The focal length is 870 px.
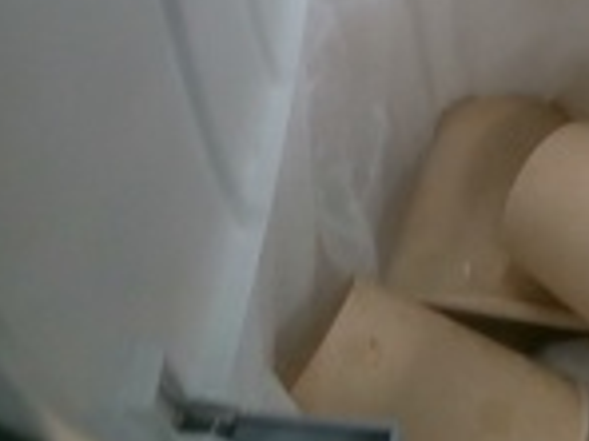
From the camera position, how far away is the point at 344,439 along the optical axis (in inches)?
4.29

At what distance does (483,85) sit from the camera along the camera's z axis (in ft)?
0.951

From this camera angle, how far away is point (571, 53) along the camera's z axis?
0.891 feet

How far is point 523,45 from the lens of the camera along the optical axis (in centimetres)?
27.5
